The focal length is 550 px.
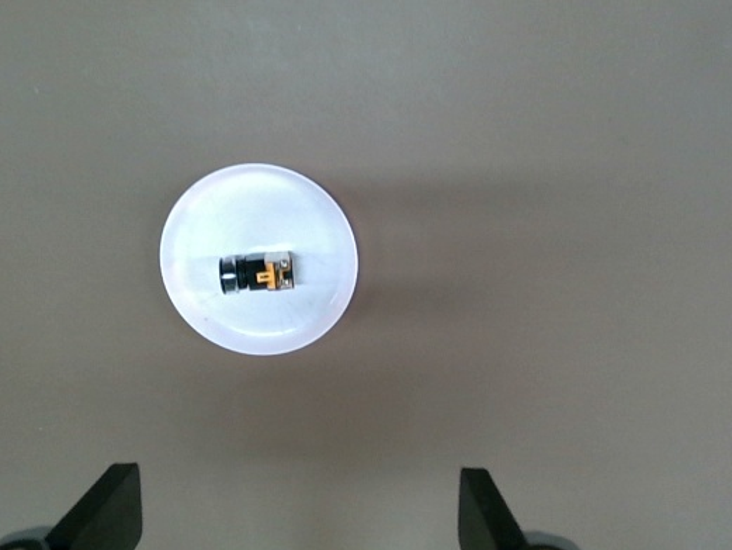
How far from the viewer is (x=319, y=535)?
618mm

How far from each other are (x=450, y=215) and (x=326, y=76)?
169 millimetres

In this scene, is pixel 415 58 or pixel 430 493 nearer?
pixel 415 58

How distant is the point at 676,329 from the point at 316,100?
1.385 ft

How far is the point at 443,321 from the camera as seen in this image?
549mm

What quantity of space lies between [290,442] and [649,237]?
1.373 feet

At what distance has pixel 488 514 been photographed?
12.3cm

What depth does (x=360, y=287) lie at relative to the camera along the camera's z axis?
0.535 metres

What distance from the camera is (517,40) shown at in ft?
1.563

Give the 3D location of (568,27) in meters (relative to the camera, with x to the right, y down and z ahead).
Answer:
(0.173, -0.212, 0.475)

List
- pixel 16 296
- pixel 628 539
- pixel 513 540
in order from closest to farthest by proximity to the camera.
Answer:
pixel 513 540, pixel 16 296, pixel 628 539

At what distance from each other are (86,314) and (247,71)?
287mm

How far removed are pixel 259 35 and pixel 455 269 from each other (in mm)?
277

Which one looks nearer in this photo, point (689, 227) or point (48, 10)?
point (48, 10)

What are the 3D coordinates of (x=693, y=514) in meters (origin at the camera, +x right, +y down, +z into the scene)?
(0.371, 0.272, 0.626)

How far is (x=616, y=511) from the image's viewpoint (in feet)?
2.038

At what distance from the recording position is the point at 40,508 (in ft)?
1.956

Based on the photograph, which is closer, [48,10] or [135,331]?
[48,10]

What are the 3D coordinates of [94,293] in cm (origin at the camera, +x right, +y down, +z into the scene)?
(-27.0, 1.8, 52.6)

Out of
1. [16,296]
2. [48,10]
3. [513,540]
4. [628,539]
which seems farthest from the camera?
[628,539]

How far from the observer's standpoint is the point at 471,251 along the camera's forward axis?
20.83 inches

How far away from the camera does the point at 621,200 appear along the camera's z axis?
1.708 feet

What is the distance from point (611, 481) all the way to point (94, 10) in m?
0.698
